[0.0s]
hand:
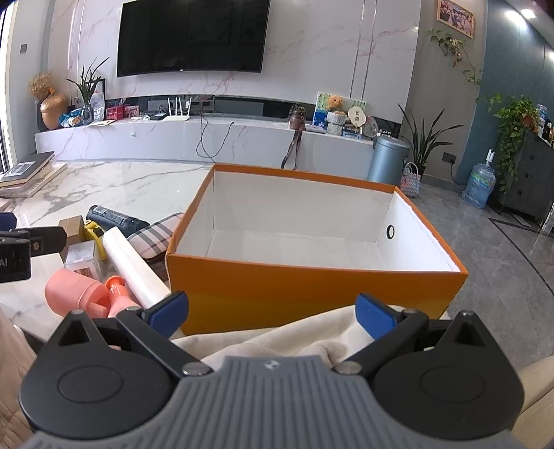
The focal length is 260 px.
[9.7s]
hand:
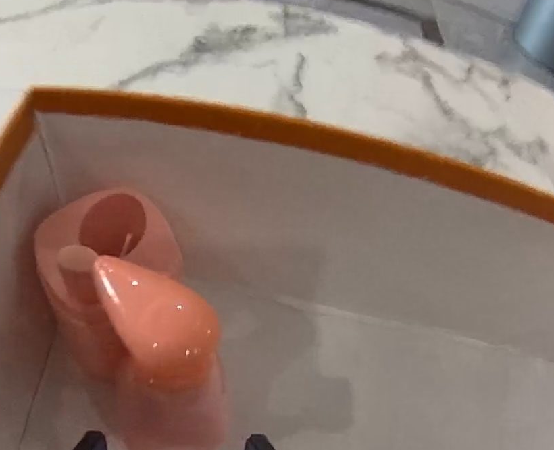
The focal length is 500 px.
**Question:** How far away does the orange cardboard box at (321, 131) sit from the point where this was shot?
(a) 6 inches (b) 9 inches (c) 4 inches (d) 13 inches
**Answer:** a

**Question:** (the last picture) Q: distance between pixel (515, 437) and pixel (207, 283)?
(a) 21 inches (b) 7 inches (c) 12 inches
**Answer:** b

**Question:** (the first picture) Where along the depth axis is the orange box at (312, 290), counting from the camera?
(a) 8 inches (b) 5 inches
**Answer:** a

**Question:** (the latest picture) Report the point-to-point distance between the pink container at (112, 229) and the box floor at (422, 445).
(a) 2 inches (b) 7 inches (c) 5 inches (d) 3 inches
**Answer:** b

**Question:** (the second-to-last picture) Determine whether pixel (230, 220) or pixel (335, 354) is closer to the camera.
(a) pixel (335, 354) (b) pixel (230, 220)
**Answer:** a

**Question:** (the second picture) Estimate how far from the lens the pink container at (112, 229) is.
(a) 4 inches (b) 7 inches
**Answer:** b

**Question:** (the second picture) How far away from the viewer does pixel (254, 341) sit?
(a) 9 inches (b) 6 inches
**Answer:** a

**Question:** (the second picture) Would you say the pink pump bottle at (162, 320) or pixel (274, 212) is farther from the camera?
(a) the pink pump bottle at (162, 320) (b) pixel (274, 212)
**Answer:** b

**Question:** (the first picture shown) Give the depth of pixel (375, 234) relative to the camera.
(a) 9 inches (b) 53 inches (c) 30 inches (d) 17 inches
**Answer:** d

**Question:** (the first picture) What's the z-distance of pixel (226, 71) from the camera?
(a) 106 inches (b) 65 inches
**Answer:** b

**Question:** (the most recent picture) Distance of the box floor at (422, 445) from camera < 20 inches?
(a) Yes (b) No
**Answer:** a

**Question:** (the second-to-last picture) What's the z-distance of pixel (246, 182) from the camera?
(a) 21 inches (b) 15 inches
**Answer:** b

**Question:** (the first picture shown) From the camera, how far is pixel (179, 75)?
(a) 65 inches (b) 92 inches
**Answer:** a

